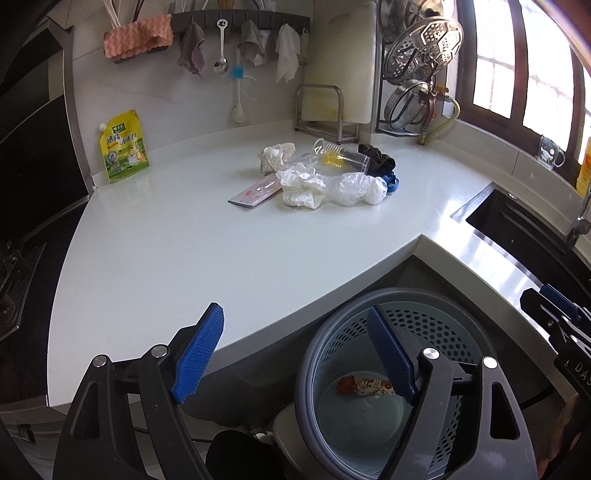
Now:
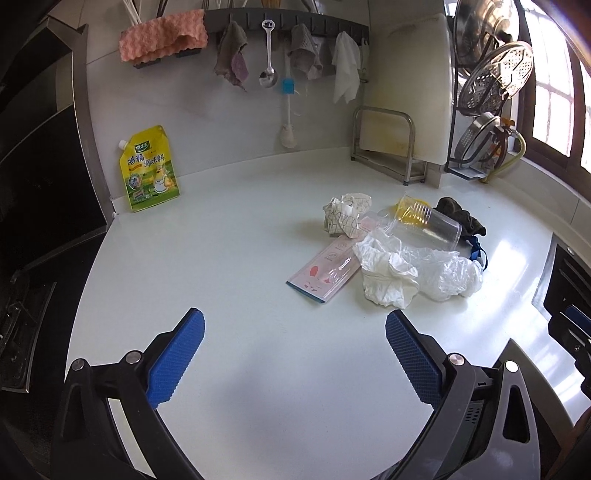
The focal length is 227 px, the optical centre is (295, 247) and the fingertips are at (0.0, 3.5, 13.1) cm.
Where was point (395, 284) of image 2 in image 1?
[306, 192]
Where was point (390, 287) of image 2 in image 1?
[302, 194]
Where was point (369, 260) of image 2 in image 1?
[287, 180]
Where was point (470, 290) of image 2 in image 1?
[374, 197]
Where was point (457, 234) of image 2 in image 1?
[364, 162]
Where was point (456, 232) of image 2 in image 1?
[363, 161]
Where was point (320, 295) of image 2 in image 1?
[250, 203]
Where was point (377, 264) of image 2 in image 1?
[293, 182]
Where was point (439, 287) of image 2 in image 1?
[340, 190]
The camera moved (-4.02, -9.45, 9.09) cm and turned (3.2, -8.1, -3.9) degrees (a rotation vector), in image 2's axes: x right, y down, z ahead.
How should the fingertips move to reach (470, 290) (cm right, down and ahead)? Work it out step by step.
Match in image 1: (374, 197)
Lens distortion: too large to triangulate
Depth ~ 19.9 cm
Right of the camera ~ 20.0 cm
Down from the camera ~ 5.0 cm
Offset = (right, down, depth) - fingertips = (20.0, 5.0, 19.9) - (0.0, 3.5, 13.1) = (20.0, 1.5, 6.8) cm
Between the fingers? no
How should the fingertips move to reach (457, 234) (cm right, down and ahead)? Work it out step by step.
Match in image 1: (364, 162)
Lens distortion: too large to triangulate
Depth ~ 24.0 cm
Right of the camera ~ 21.1 cm
Down from the camera ~ -1.7 cm
Offset = (right, down, depth) - fingertips = (21.1, -1.7, 24.0) - (0.0, 3.5, 13.1) = (21.1, -5.2, 10.9) cm
Between the fingers? no
